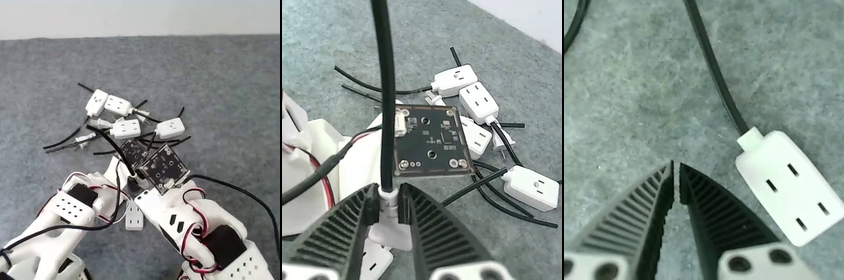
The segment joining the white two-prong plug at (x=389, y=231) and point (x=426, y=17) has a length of 35.0cm.
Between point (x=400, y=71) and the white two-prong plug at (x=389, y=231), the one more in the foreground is the white two-prong plug at (x=389, y=231).
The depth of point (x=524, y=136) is 31.5cm.
